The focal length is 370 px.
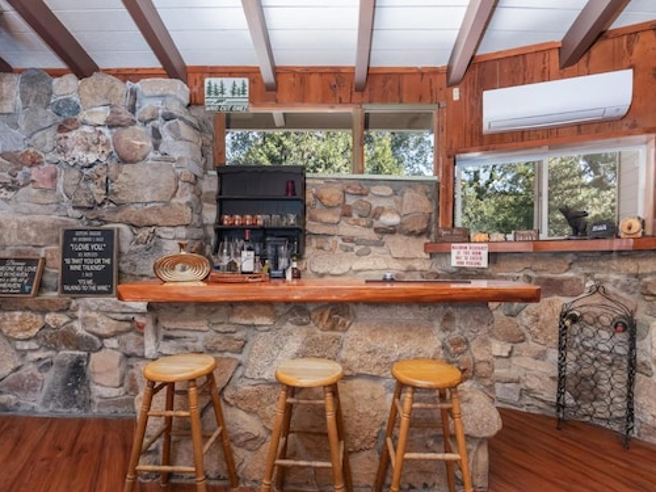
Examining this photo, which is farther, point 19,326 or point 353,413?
point 19,326

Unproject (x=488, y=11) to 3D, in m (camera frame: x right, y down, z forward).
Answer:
(0.98, -1.42, 2.26)

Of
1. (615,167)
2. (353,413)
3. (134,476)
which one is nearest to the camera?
(134,476)

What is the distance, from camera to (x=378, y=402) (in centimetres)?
174

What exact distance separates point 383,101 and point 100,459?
3.09m

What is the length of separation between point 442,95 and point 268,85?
1412 millimetres

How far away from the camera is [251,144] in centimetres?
317

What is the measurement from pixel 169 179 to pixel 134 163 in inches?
11.1

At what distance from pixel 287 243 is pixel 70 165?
166cm

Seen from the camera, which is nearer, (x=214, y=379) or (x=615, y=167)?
(x=214, y=379)

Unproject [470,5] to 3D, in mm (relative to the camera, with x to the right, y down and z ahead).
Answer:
(888, -1487, 2318)

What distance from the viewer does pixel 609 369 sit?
2.33 metres

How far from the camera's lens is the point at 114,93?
275cm

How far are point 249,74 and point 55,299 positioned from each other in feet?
7.39

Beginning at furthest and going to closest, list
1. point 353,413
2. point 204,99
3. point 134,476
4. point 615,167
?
point 204,99, point 615,167, point 353,413, point 134,476

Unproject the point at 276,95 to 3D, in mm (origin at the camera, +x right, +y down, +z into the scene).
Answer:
(-422, -1240, 3103)

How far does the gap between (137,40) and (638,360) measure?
13.4 ft

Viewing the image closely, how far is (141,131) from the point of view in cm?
273

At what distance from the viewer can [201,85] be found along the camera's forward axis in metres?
3.10

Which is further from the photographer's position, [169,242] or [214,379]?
[169,242]

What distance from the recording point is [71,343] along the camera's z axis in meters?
2.64

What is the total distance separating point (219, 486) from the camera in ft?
5.79

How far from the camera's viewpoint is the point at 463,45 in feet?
8.44
